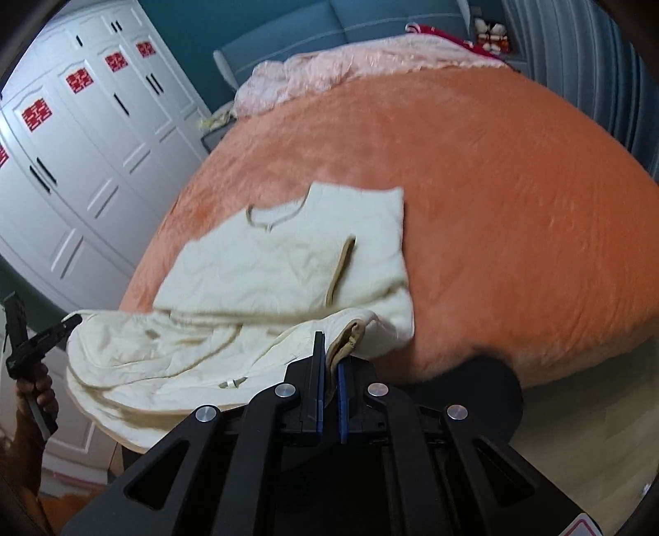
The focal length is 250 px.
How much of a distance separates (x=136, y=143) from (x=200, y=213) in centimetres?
115.5

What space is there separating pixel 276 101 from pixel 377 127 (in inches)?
37.21

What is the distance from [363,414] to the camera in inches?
2.94

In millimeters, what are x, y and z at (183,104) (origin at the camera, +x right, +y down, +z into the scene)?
(-1213, -1447, 1508)

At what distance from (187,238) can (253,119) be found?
97.2 cm

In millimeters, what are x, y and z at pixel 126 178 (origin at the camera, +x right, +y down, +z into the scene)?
(-1239, -610, 1105)

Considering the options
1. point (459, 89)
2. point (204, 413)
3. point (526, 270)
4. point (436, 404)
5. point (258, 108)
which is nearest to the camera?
point (204, 413)

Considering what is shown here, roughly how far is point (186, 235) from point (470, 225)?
741mm

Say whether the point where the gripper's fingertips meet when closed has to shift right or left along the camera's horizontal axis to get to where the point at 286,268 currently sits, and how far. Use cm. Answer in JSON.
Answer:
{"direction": "left", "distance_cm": 6.9}

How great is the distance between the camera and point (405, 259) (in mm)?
358

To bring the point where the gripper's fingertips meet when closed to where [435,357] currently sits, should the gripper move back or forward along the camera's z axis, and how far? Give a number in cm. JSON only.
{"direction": "forward", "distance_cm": 14.3}

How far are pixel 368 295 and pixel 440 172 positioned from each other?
32.3cm

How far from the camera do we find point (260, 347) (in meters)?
0.329

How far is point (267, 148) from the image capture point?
850mm

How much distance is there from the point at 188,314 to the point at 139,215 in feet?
4.282

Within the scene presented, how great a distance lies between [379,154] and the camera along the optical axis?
0.565 metres

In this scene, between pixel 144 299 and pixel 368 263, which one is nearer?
pixel 368 263

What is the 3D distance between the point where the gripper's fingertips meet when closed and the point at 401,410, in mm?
63

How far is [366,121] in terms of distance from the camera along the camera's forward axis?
705 mm

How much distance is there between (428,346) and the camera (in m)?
0.281

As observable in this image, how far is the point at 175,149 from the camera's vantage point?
4.899 ft

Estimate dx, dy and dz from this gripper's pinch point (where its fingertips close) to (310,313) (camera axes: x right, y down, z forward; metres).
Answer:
(-0.026, 0.009, 0.206)

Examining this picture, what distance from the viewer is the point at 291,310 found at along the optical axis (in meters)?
0.345

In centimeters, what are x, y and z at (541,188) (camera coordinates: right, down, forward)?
(40.0, -17.0, 33.7)

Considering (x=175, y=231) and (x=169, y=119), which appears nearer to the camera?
(x=175, y=231)

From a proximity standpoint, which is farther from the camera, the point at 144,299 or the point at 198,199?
the point at 198,199

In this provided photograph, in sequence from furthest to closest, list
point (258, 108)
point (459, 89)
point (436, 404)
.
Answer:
point (258, 108) > point (459, 89) > point (436, 404)
